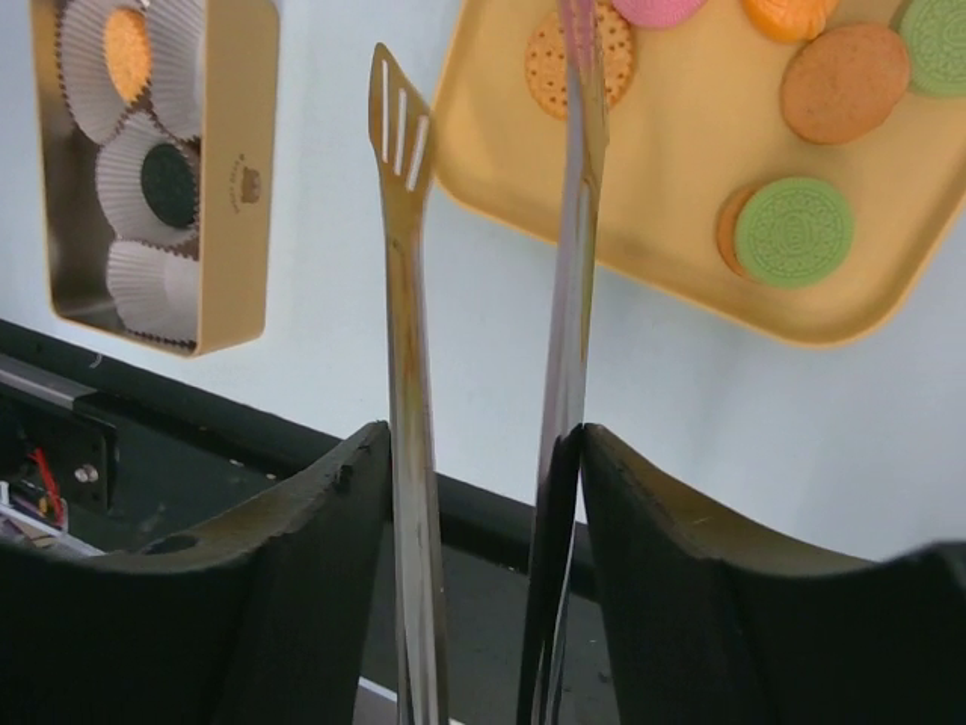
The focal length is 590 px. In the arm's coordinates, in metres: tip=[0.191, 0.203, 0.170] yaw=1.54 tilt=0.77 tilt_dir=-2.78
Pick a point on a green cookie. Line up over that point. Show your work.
Green cookie: at (796, 225)
Going straight down, the gripper lands at: (599, 344)
Error right in the image ≈ 0.080 m
Error up in the image ≈ 0.054 m
Image right, in the arm's axes = (cos(yaw), sin(yaw)) = (cos(1.54), sin(1.54)) = (0.031, 1.000)
Image up, in the arm's axes = (-sin(yaw), cos(yaw)) = (-1.000, 0.031)
Move = error right · image right + error up · image up = 0.080 · (0.031, 1.000) + 0.054 · (-1.000, 0.031) = (-0.052, 0.082) m
New position = tip + move = (0.191, 0.203) + (-0.052, 0.082) = (0.139, 0.285) m
Distance to move = √((-0.052)² + 0.082²) = 0.097 m
Already lined up (within 0.02 m)? 0.097 ≥ 0.02, so no
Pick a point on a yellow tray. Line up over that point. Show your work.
Yellow tray: at (699, 132)
Going straight down, the gripper lands at: (599, 344)
Error right in the image ≈ 0.042 m
Error up in the image ≈ 0.094 m
Image right, in the arm's axes = (cos(yaw), sin(yaw)) = (cos(1.54), sin(1.54)) = (0.031, 1.000)
Image up, in the arm's axes = (-sin(yaw), cos(yaw)) = (-1.000, 0.031)
Move = error right · image right + error up · image up = 0.042 · (0.031, 1.000) + 0.094 · (-1.000, 0.031) = (-0.093, 0.045) m
New position = tip + move = (0.191, 0.203) + (-0.093, 0.045) = (0.098, 0.248) m
Distance to move = √((-0.093)² + 0.045²) = 0.103 m
Already lined up (within 0.02 m)? 0.103 ≥ 0.02, so no
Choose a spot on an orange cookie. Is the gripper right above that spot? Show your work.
Orange cookie: at (847, 79)
Going straight down, the gripper lands at: (599, 344)
Error right in the image ≈ 0.095 m
Error up in the image ≈ 0.108 m
Image right, in the arm's axes = (cos(yaw), sin(yaw)) = (cos(1.54), sin(1.54)) = (0.031, 1.000)
Image up, in the arm's axes = (-sin(yaw), cos(yaw)) = (-1.000, 0.031)
Move = error right · image right + error up · image up = 0.095 · (0.031, 1.000) + 0.108 · (-1.000, 0.031) = (-0.105, 0.098) m
New position = tip + move = (0.191, 0.203) + (-0.105, 0.098) = (0.086, 0.301) m
Distance to move = √((-0.105)² + 0.098²) = 0.144 m
Lined up (within 0.02 m)? 0.144 ≥ 0.02, so no
